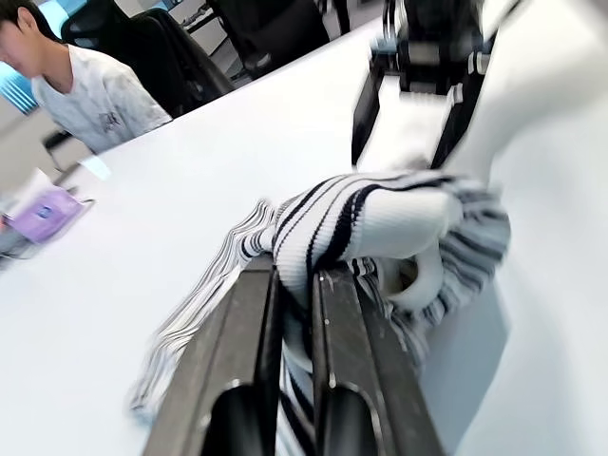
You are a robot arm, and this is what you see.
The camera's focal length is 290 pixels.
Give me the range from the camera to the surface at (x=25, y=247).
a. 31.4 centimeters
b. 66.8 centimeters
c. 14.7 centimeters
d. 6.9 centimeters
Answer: b
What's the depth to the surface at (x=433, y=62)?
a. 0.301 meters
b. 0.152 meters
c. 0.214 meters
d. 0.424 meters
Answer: c
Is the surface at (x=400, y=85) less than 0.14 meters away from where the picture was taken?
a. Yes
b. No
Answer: b
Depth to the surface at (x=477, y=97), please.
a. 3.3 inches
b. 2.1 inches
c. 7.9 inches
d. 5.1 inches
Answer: c
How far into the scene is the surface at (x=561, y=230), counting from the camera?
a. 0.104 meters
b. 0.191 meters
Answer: b
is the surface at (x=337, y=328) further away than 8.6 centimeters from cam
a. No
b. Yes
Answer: a
